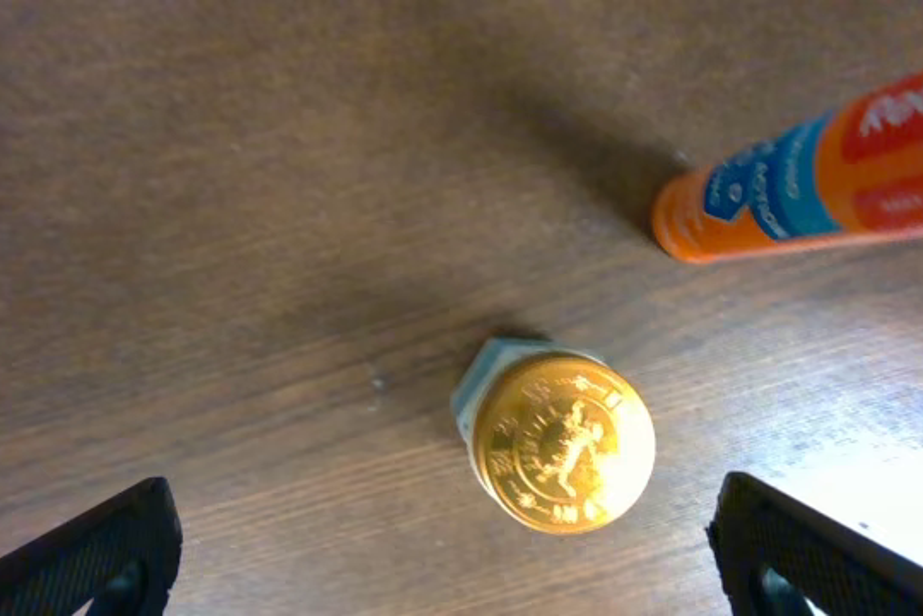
> If the orange tube at pixel column 877, row 173 swapped spots with whatever lies at the centre of the frame, would the centre item head right or left?
Right
> Moving leftward in the image from the small gold-lidded jar at pixel column 554, row 420, is the gripper heading away from or toward the orange tube at pixel column 877, row 173?
Away from
